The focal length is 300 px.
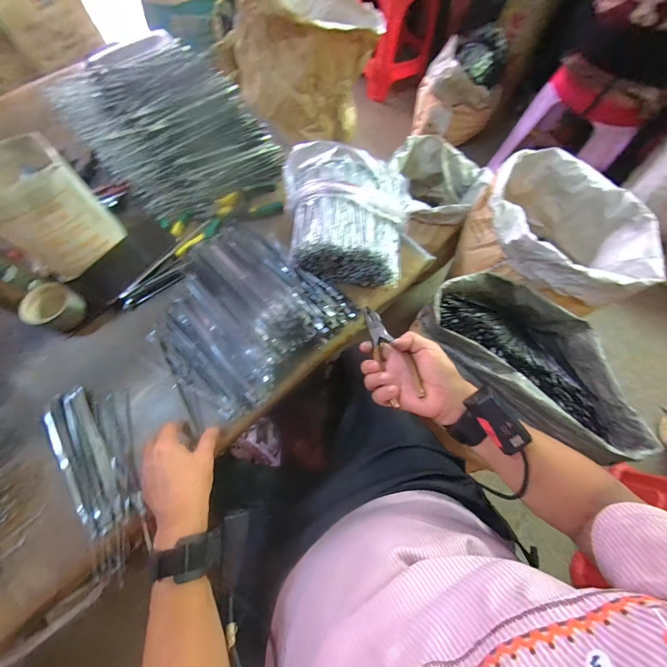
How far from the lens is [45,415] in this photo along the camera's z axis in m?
0.413

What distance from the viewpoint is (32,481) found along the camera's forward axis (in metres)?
0.383

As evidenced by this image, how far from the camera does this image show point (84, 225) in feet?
1.426

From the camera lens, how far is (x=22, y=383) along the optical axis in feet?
1.427

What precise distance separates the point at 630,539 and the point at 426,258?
1.382ft

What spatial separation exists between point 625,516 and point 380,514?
24.0 cm

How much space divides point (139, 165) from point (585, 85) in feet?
4.575

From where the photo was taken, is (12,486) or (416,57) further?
(416,57)

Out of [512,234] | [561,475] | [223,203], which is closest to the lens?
[561,475]

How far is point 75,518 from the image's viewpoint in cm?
37.2

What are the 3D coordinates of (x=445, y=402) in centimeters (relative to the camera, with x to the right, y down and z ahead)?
(13.1, 8.1, 34.8)

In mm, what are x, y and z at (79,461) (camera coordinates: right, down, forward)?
(-332, 167, 389)

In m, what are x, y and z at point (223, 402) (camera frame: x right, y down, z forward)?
(-0.158, 0.099, 0.426)

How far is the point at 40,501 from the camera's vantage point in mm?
379

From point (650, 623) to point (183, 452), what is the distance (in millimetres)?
387

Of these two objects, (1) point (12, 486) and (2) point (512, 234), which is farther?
(2) point (512, 234)

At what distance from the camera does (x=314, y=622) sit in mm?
297

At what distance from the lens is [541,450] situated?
1.133ft

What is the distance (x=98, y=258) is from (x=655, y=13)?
1.480 m

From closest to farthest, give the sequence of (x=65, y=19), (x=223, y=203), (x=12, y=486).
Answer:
(x=12, y=486), (x=223, y=203), (x=65, y=19)

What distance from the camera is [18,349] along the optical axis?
44.6cm

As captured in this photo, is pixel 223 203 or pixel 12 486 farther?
pixel 223 203

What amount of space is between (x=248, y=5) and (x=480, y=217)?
806 mm
